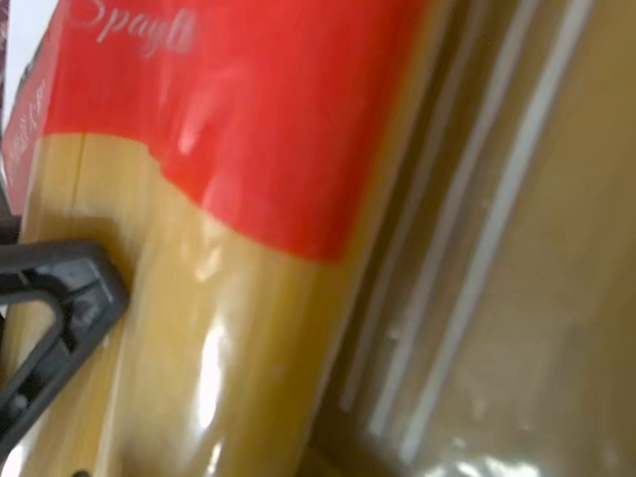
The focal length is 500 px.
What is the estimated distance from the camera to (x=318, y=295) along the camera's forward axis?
0.217ft

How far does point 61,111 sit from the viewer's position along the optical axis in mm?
91

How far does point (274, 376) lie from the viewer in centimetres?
6.7

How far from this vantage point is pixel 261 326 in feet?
0.214

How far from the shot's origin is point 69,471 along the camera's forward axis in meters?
0.097

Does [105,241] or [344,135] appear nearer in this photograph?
[344,135]

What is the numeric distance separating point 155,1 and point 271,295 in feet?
0.146

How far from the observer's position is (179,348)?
0.227 feet

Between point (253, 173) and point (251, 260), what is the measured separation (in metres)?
0.010

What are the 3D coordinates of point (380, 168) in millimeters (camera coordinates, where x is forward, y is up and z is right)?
(66, 8, 7)

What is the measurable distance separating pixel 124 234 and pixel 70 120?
0.026 m

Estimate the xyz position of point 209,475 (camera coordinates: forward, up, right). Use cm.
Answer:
(7.0, -3.1, -1.5)

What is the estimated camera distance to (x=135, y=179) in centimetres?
8.2

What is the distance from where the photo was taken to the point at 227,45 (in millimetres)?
61

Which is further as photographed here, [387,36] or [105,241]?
[105,241]

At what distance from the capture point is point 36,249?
0.083 m

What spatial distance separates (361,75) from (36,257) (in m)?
0.063

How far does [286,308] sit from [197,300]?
1.2 centimetres

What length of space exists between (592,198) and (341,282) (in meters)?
0.028

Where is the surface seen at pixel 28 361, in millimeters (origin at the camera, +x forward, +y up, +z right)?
(86, -22, -54)

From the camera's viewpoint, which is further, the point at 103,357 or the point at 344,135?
the point at 103,357
